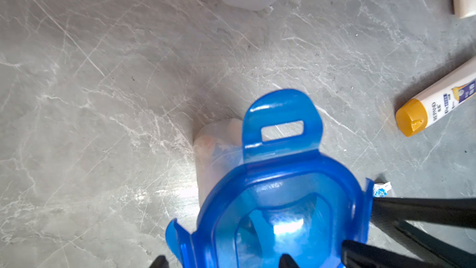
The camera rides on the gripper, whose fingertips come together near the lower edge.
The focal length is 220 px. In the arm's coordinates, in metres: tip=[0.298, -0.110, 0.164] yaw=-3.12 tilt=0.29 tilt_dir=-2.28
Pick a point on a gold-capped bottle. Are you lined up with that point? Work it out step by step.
Gold-capped bottle: pixel (450, 94)
Spot straight below the gripper: (223, 261)
Error right in the image: about 0.284 m
Error up in the image: about 0.057 m
Image right, in the arm's axes = (cos(yaw), sin(yaw)) = (cos(-3.12), sin(-3.12)) = (-1.000, -0.022)
Image up, in the arm's axes = (-sin(yaw), cos(yaw)) = (0.022, -1.000)
Move = error right * image right + error up * image up = 0.284 * (-1.000, -0.022) + 0.057 * (0.022, -1.000) = (-0.283, -0.063) m
New position = tip + move = (0.298, -0.110) + (-0.283, -0.063) = (0.015, -0.173) m
Length of the move = sqrt((-0.283)^2 + (-0.063)^2) = 0.290 m
Lined up (within 0.02 m)? 0.290 >= 0.02, so no
